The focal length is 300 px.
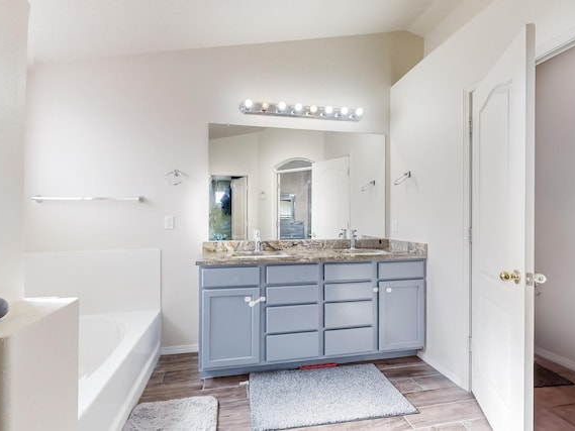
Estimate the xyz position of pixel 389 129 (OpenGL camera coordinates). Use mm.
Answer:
(999, 845, -3017)

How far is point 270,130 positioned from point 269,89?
371mm

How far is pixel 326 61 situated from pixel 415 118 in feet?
3.26

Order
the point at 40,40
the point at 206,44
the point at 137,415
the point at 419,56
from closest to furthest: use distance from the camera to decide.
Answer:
the point at 137,415 < the point at 40,40 < the point at 206,44 < the point at 419,56

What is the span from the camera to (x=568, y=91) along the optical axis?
2.44 metres

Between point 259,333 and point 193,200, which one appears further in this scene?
point 193,200

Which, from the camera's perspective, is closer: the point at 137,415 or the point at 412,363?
the point at 137,415

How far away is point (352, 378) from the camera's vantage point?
2.21 m

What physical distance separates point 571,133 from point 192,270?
324 cm

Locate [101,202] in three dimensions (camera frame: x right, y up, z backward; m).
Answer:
(-1.53, 0.11, -2.44)

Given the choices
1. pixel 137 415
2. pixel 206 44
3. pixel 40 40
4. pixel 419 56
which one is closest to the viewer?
pixel 137 415

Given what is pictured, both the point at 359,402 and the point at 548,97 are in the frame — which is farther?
the point at 548,97

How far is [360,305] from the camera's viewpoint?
238cm

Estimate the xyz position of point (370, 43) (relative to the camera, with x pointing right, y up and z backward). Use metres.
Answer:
(0.80, 1.67, -2.98)

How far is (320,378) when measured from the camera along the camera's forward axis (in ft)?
7.25

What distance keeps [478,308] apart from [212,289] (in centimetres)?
173

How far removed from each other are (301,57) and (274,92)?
0.43 metres

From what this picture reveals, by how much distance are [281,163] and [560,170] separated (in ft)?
7.50

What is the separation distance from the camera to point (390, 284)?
2.44m

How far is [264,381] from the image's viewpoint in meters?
2.14

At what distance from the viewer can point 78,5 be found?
5.94 ft

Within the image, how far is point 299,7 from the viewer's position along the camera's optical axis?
90.7 inches

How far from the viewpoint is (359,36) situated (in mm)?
2938
